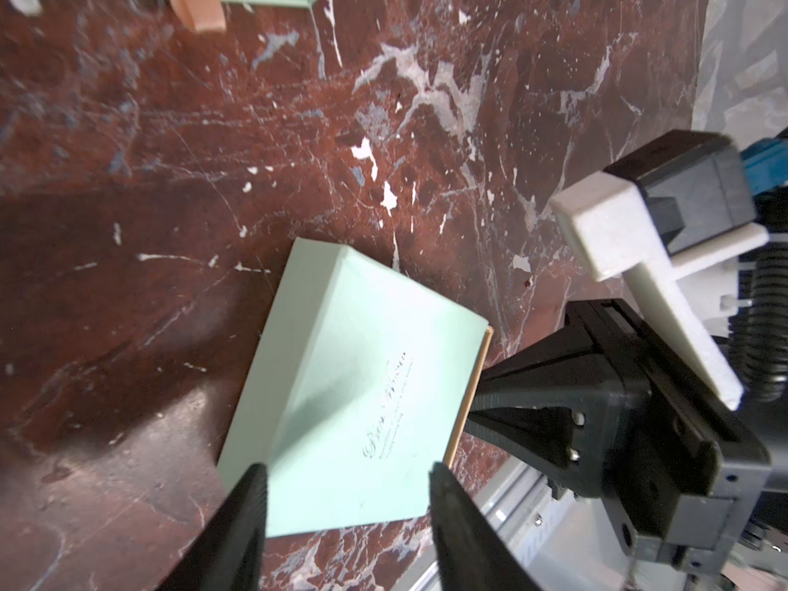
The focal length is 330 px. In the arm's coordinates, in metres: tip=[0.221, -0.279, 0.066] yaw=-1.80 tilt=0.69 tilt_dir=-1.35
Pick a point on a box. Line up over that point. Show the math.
Box: at (361, 380)
Where the gripper would land: (316, 450)
Error right in the picture ≈ 0.018 m
Error up in the picture ≈ 0.018 m
Picture right, in the arm's axes = (cos(yaw), sin(yaw)) = (cos(-1.80), sin(-1.80)) = (-0.227, -0.974)
Picture up, in the arm's axes = (-sin(yaw), cos(yaw)) = (0.974, -0.227)
Move = error right * picture right + error up * picture up = 0.018 * (-0.227, -0.974) + 0.018 * (0.974, -0.227) = (0.013, -0.022) m
Goal = tip + move = (0.221, -0.279) + (0.013, -0.022) = (0.234, -0.301) m
Distance to move = sqrt(0.013^2 + (-0.022)^2) = 0.026 m
Lined up before the move (within 0.02 m)? 0.026 >= 0.02, so no
